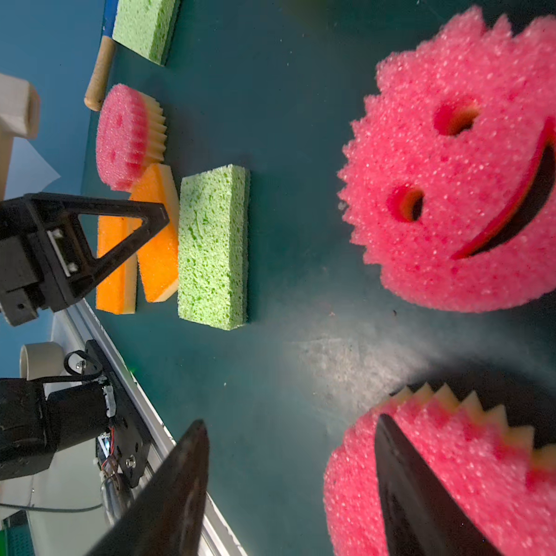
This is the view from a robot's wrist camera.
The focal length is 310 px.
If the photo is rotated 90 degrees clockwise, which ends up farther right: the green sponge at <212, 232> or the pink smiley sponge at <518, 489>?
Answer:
The green sponge.
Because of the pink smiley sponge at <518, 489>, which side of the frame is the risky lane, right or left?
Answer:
Right.
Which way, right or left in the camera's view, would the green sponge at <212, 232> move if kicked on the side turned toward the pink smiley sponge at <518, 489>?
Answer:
Left.
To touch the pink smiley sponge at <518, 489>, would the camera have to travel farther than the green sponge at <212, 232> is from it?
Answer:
No.
